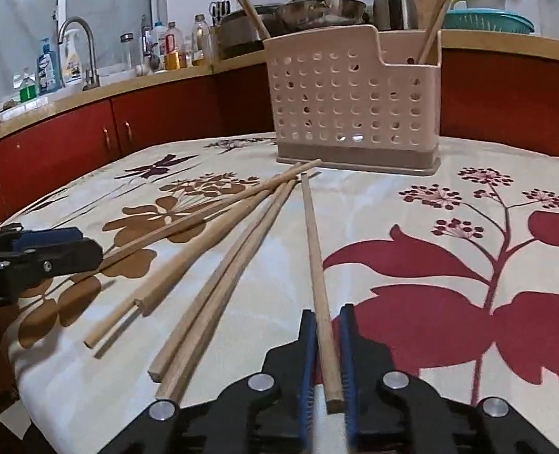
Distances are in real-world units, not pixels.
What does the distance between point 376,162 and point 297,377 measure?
10.16 inches

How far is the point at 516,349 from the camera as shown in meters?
0.094

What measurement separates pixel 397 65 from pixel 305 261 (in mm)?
196

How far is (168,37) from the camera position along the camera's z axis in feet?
3.976

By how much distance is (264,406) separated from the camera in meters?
0.072

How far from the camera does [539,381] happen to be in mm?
78

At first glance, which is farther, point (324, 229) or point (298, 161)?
point (298, 161)

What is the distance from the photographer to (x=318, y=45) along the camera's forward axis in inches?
10.83

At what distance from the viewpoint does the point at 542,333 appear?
0.314 ft

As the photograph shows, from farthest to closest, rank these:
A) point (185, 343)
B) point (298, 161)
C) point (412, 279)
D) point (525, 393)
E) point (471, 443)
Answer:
point (298, 161) → point (412, 279) → point (185, 343) → point (525, 393) → point (471, 443)

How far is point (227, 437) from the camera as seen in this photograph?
0.192 ft

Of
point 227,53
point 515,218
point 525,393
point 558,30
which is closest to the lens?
point 525,393

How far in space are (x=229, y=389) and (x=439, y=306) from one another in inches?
3.81

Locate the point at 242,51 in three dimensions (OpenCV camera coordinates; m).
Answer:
(-0.159, -0.663, 1.095)

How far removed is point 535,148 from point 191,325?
2.041 feet

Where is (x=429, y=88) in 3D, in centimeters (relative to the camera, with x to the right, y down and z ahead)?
(12.8, -12.6, 24.4)

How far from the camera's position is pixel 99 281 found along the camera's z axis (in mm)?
189

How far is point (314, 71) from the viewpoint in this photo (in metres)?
0.292

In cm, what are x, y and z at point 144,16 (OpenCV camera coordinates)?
(-64.8, -94.7, 114.4)

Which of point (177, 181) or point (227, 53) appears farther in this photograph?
point (227, 53)

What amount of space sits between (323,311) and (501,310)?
0.081m

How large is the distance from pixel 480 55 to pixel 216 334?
2.026ft
